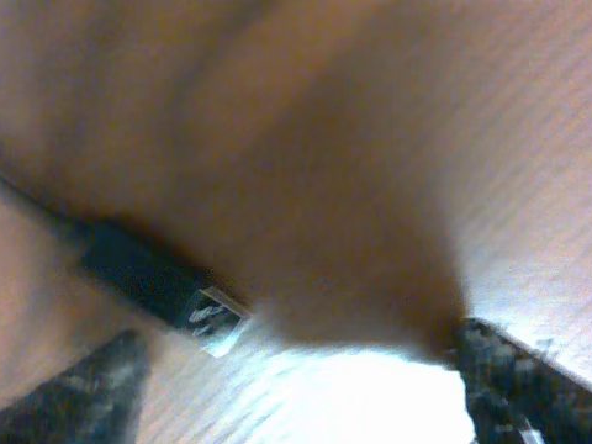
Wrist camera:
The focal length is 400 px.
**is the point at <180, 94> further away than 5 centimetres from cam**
Yes

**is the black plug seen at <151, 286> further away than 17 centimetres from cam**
No

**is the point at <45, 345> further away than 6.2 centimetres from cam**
Yes

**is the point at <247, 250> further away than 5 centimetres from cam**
Yes

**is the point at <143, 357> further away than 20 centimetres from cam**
No

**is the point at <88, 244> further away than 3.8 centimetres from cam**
Yes

